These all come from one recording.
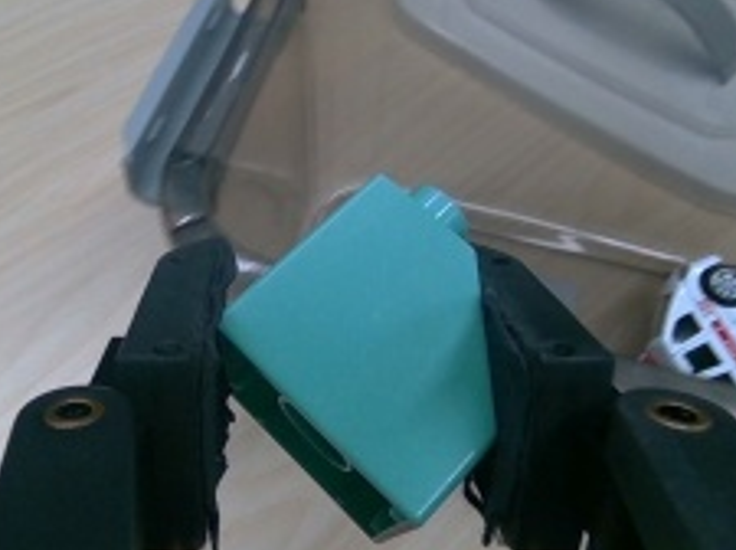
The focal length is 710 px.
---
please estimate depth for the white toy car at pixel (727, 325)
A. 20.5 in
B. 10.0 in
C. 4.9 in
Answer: B.
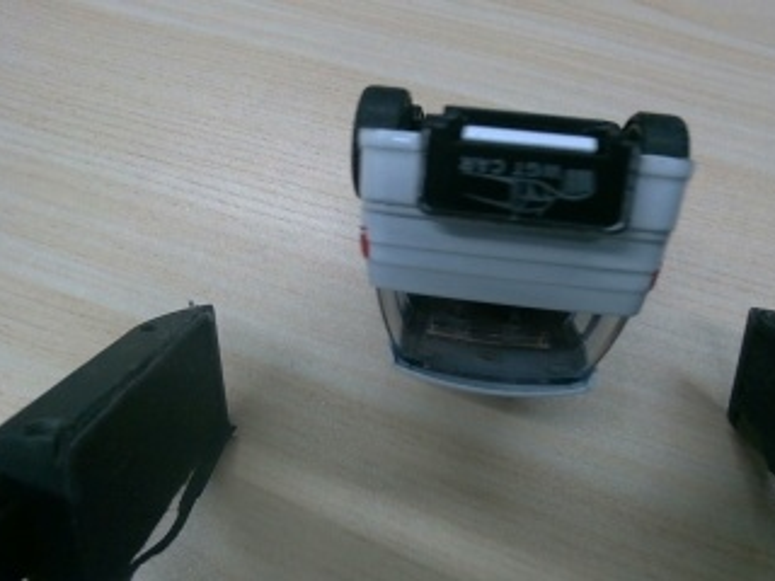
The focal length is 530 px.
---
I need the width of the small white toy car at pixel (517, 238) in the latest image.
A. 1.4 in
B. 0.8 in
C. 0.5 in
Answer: A.
